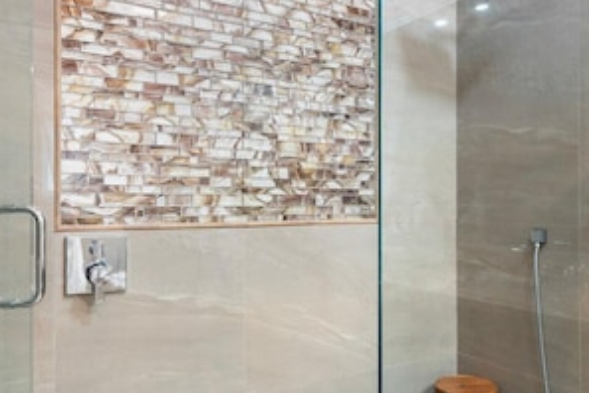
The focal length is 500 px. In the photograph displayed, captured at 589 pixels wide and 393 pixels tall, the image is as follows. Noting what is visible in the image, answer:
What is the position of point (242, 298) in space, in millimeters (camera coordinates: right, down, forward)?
(-197, 411, 1984)

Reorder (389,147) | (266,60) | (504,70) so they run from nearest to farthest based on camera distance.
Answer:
1. (389,147)
2. (504,70)
3. (266,60)

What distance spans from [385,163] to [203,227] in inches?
32.3

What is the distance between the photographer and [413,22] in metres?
1.52

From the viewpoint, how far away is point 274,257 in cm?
205

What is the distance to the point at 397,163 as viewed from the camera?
145cm

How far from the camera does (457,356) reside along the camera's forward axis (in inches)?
67.7

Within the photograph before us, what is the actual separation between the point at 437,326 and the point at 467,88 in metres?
0.83

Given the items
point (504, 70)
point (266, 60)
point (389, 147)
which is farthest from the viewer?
point (266, 60)

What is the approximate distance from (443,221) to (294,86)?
2.98 feet

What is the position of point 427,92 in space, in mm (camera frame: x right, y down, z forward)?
(433, -332, 1575)

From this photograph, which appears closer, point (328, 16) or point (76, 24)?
point (76, 24)

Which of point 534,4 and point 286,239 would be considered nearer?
point 534,4

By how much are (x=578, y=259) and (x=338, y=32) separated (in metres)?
1.35

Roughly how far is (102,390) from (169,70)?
1154mm

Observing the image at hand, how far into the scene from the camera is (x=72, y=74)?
1724mm

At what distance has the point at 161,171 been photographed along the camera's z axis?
1.86 meters

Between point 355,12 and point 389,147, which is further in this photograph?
point 355,12

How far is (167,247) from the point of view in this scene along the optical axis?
186 cm

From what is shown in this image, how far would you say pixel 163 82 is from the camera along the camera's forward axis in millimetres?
1868

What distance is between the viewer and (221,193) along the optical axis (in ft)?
6.44

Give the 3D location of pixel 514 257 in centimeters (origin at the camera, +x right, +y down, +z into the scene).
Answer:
(78, 21, 168)

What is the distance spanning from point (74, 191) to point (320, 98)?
3.44ft
